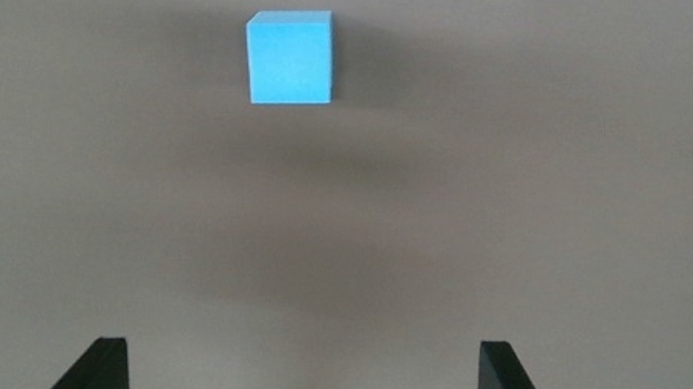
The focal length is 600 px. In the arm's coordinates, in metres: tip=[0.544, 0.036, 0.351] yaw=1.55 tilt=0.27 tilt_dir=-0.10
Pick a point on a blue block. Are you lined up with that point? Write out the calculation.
Blue block: pixel (289, 43)
Spot straight below the gripper: (338, 53)
Error right in the image ≈ -0.034 m
Error up in the image ≈ 0.021 m
Image right, in the arm's axes = (cos(yaw), sin(yaw)) = (cos(1.55), sin(1.55)) = (0.021, 1.000)
Image up, in the arm's axes = (-sin(yaw), cos(yaw)) = (-1.000, 0.021)
Move = error right × image right + error up × image up = -0.034 × (0.021, 1.000) + 0.021 × (-1.000, 0.021) = (-0.022, -0.034) m
Goal = tip + move = (0.544, 0.036) + (-0.022, -0.034) = (0.522, 0.002) m
Length of the move = √((-0.022)² + (-0.034)²) = 0.040 m
Lined up (within 0.02 m)? 0.040 ≥ 0.02, so no
